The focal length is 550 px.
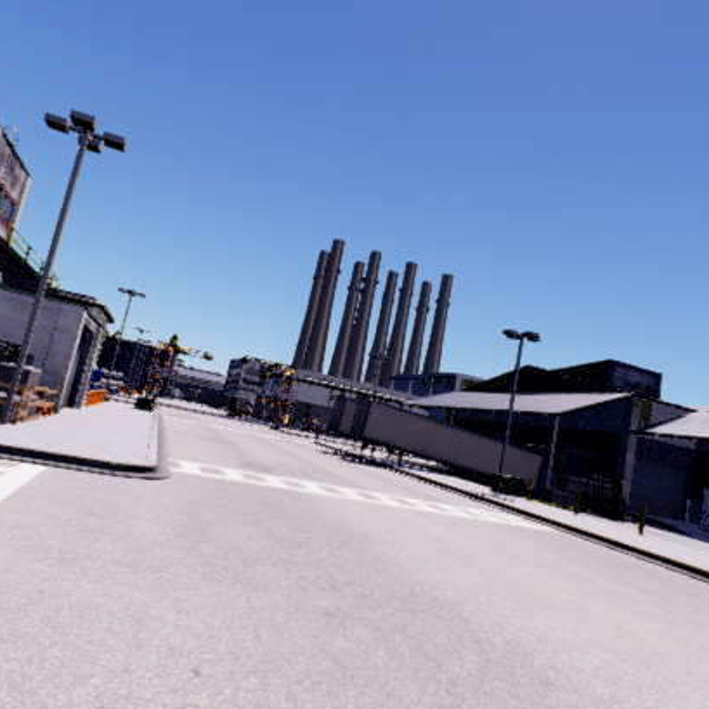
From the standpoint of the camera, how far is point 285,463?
86.6ft

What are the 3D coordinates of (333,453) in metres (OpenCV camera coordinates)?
(-1.68, 8.01, 44.76)

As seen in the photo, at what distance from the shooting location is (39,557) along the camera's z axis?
676cm

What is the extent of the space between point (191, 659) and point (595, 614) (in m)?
7.38

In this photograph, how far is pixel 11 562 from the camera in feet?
21.0

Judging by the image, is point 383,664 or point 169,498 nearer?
point 383,664

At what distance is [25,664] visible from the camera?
4308 mm

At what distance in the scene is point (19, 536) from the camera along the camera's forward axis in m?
7.41

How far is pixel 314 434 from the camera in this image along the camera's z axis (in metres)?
80.0

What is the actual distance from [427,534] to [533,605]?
5.13 m

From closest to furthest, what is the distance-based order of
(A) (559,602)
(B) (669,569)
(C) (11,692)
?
(C) (11,692) → (A) (559,602) → (B) (669,569)

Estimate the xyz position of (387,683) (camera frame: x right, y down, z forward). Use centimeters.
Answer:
(31, 310, 525)

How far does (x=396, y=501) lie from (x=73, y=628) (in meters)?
15.7

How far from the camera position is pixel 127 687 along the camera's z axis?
4284 millimetres

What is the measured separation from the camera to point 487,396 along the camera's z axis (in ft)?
166

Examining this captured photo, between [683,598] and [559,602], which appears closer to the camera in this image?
[559,602]

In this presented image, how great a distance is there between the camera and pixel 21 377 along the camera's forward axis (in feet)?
61.9

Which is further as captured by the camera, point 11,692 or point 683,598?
point 683,598

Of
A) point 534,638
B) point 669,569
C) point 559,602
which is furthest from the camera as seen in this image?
point 669,569

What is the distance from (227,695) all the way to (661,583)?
43.7ft

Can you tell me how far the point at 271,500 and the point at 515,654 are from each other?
29.5 ft

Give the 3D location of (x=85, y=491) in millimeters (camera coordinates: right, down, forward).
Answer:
(-5359, 2745, 11090)

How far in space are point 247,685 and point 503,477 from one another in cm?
2945
